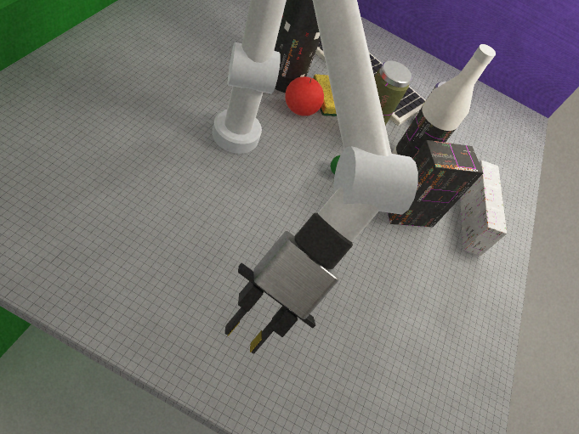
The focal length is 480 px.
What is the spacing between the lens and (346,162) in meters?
0.538

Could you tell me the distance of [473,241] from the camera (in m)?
0.895

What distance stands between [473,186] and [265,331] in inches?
23.16

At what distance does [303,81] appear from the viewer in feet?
3.151

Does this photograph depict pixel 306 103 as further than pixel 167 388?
Yes

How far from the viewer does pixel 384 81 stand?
947 millimetres

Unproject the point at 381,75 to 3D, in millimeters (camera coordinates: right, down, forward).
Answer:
(184, -284, 948)

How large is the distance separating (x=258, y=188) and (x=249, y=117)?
127 mm

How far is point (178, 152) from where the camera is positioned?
867 millimetres

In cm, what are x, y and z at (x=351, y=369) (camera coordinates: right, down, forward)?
(9.4, 22.9, 72.4)

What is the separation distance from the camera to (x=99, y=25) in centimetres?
99.7

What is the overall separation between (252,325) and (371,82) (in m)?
0.392

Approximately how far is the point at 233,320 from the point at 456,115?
1.793 feet

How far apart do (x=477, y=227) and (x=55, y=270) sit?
0.716 m

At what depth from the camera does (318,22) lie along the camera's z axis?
0.573 meters

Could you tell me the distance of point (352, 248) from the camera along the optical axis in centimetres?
85.2

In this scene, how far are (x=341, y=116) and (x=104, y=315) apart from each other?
1.385ft

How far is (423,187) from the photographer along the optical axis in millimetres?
816

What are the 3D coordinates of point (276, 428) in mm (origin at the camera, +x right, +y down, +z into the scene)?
(-17, 284, 649)
